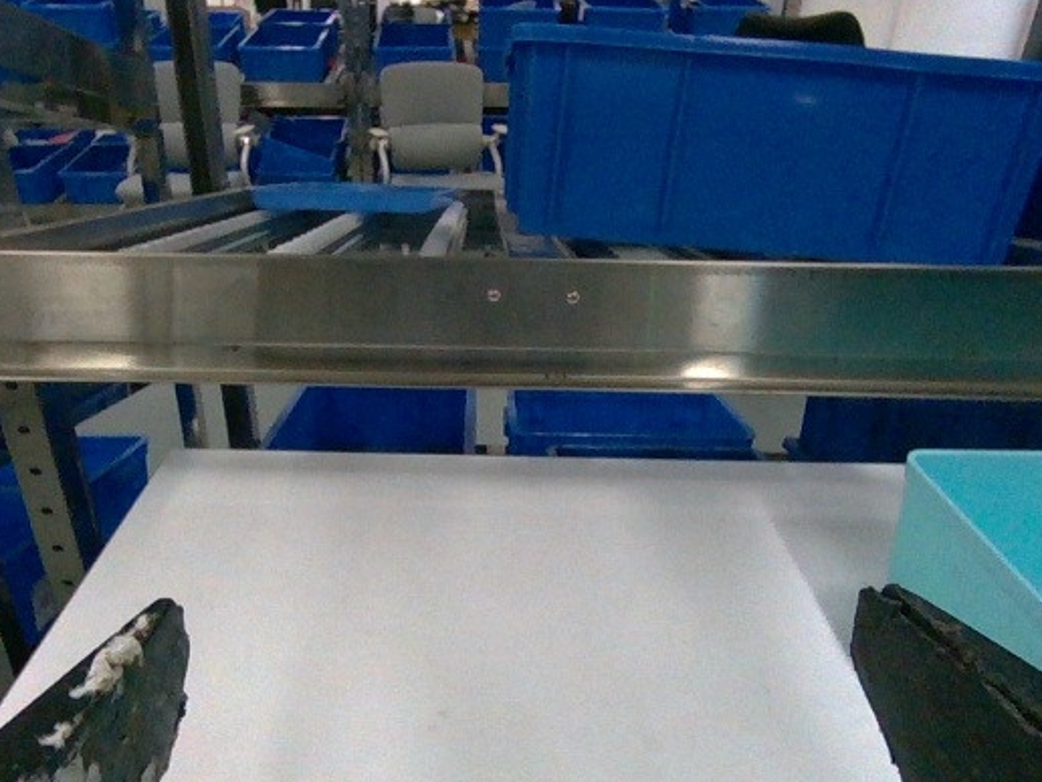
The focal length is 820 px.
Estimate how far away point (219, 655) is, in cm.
47.6
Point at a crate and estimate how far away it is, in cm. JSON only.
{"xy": [859, 154], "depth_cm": 67.8}
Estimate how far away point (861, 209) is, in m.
0.697
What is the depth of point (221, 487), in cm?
64.1
